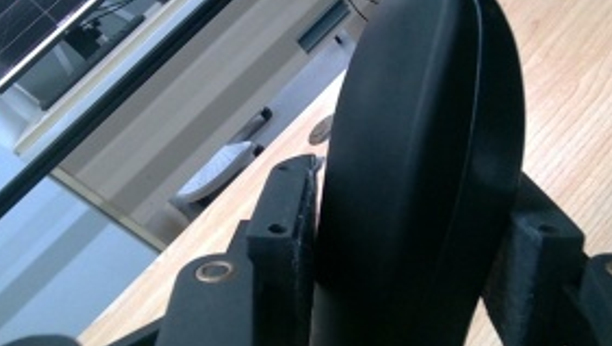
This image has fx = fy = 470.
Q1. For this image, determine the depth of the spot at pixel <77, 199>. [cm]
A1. 141.3 cm.

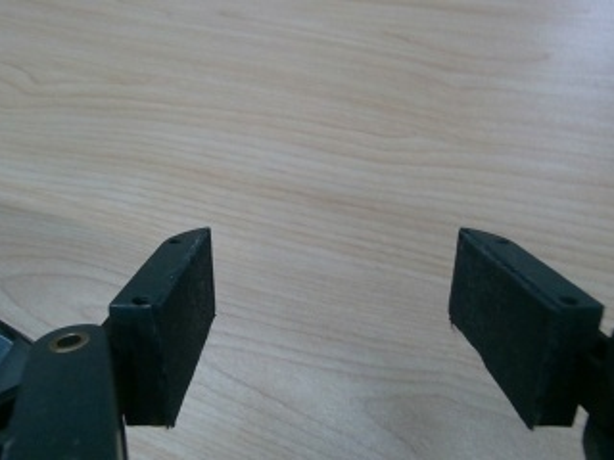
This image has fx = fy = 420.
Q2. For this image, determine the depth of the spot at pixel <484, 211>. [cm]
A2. 17.7 cm.

